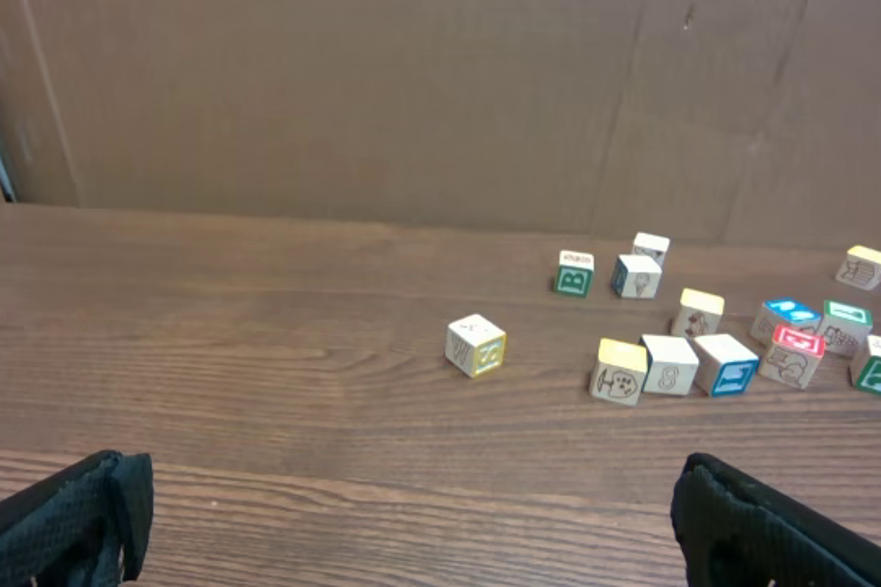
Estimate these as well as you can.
Input: If the photo were rotated 180 degrees, which side would the wooden cube at pixel 671,353 end up on, right or left?
Output: Left.
Input: One statement says the wooden cube at pixel 671,353 is right of the image centre; another says it is left. Which should be accepted, the second or the first?
Output: The first.
Input: What sign is the cream cube at pixel 695,323's horizontal offset from centre if rightward counts as positive, negative or positive?
Output: Positive.
